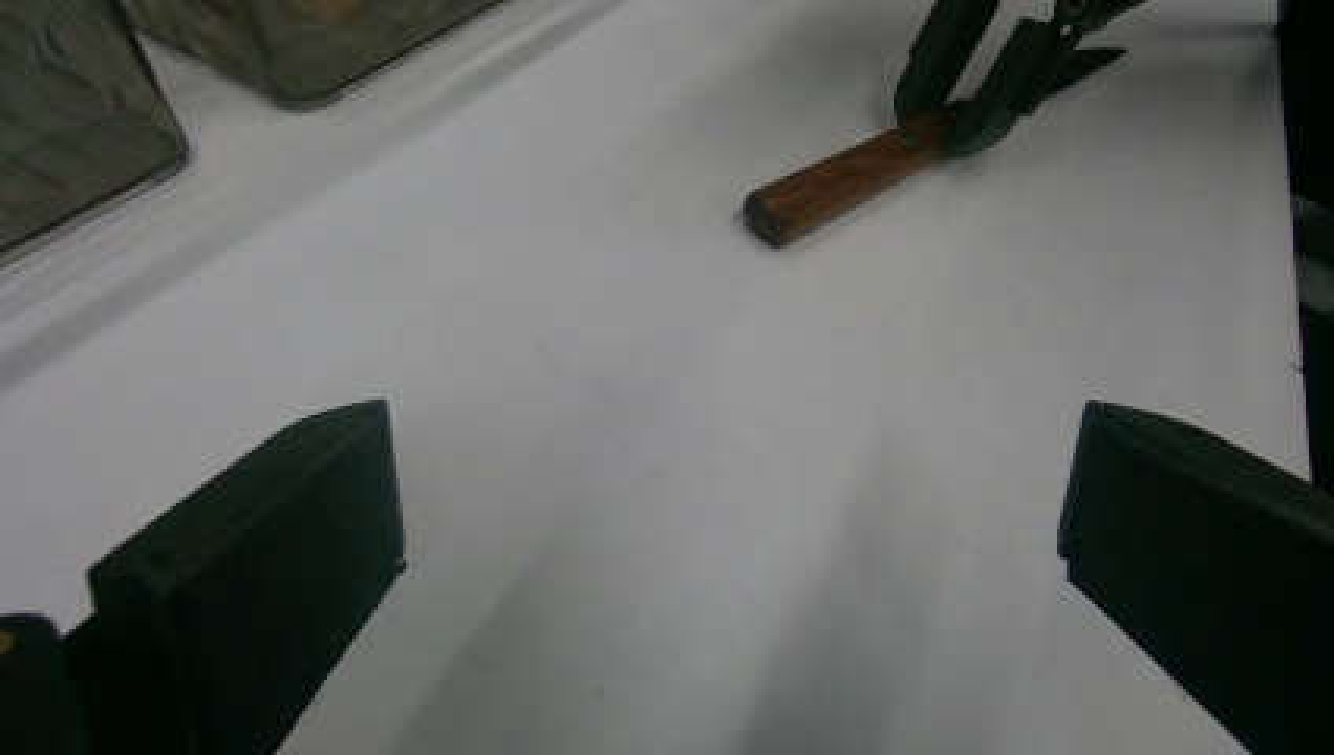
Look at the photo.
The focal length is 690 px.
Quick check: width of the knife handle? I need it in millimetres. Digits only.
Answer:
16
